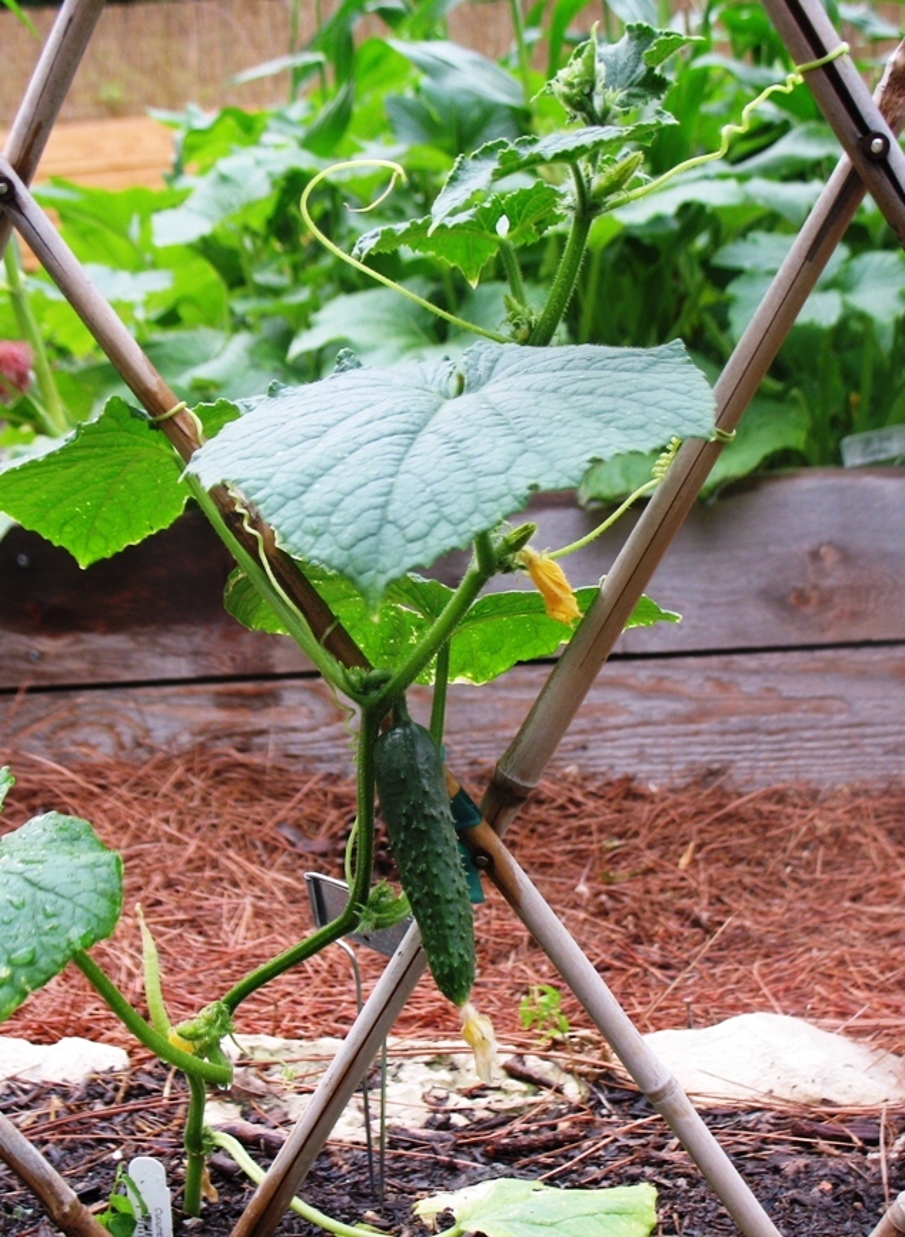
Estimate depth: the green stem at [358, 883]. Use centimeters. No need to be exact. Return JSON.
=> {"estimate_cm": 62}
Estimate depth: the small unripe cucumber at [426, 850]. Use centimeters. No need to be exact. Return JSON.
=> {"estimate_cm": 58}
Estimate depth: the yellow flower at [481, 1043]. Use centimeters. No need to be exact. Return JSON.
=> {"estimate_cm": 60}
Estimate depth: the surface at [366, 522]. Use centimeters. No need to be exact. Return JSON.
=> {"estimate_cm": 49}
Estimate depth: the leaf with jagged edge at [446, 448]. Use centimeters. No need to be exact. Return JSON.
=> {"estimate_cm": 52}
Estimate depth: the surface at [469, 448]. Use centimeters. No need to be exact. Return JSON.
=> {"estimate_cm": 51}
